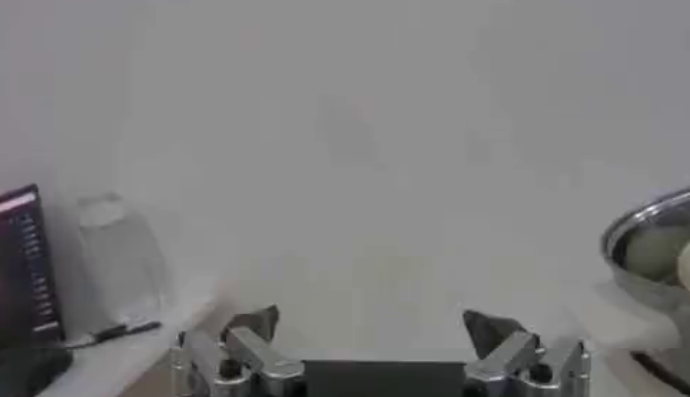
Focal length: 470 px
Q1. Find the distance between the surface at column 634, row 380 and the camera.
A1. Maybe 13.0in.

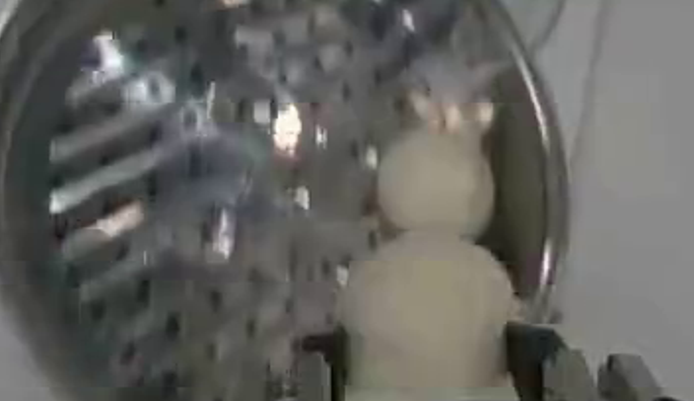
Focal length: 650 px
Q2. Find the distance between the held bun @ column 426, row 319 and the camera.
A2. Maybe 7.5in.

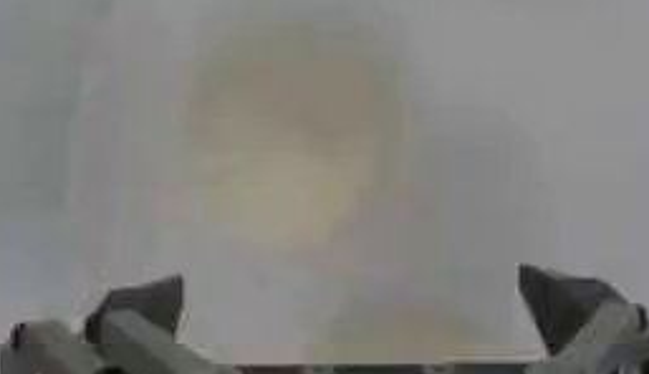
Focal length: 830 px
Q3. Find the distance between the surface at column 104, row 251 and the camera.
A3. Maybe 11.8in.

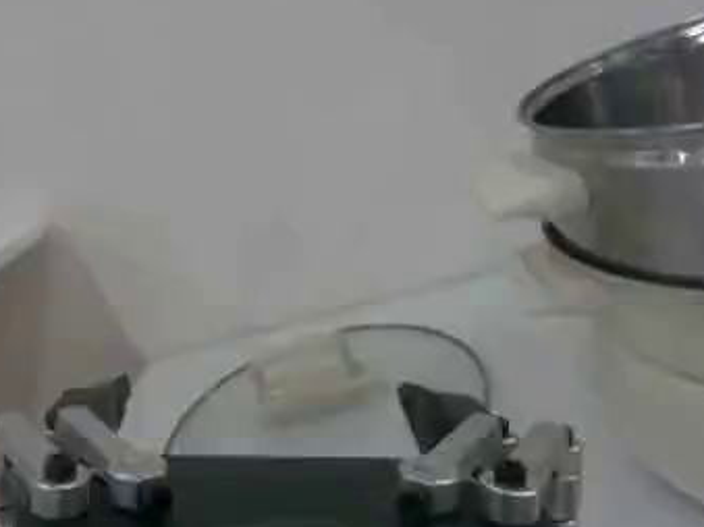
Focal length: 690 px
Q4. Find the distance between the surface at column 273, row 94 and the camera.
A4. Maybe 28.1in.

